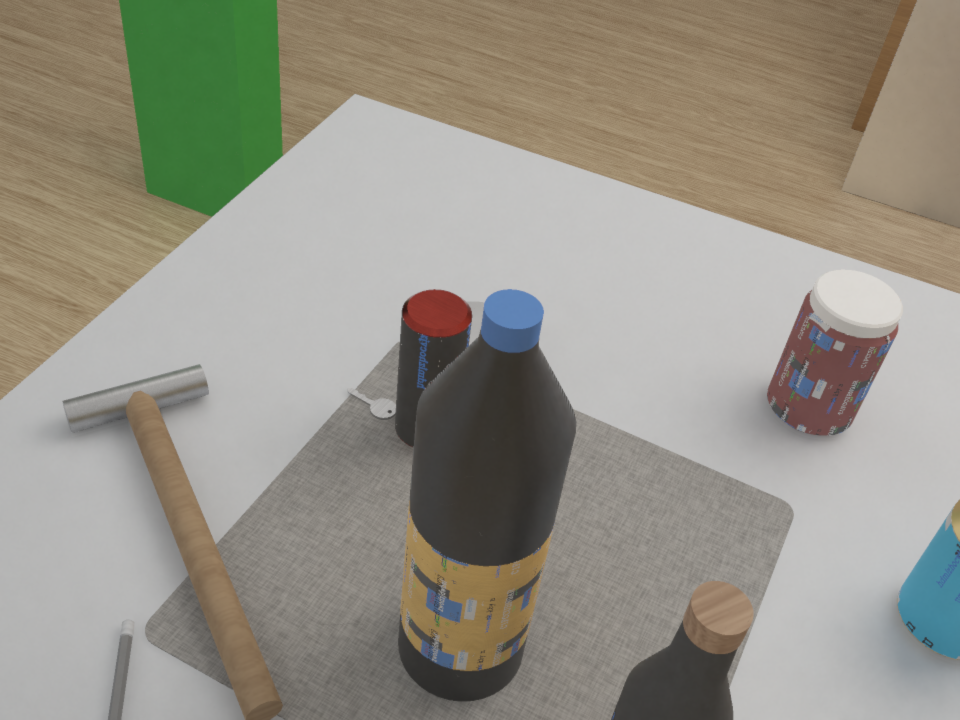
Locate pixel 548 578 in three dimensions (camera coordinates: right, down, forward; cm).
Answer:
(5.1, 16.2, 78.2)

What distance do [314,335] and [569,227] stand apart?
312mm

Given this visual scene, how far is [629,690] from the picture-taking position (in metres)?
0.562

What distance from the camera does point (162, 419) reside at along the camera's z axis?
833 mm

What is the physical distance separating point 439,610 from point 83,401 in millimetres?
365

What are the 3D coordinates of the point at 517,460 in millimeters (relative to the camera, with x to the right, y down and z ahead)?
(19, 52, 543)

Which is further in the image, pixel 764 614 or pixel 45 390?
pixel 45 390

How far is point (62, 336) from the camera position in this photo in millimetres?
1864

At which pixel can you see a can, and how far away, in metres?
[427, 349], 0.779 metres

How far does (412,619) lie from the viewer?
26.38 inches

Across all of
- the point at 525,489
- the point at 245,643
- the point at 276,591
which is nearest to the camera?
the point at 525,489

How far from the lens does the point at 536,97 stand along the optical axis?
263.1cm

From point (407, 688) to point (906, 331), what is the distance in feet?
2.046

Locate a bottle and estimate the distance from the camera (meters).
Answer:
(483, 504), 0.559 meters

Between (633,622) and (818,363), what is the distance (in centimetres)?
27.1

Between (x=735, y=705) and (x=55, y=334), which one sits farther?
(x=55, y=334)

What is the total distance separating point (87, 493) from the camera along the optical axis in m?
0.799

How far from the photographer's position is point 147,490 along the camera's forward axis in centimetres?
80.7

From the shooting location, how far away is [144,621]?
2.382ft
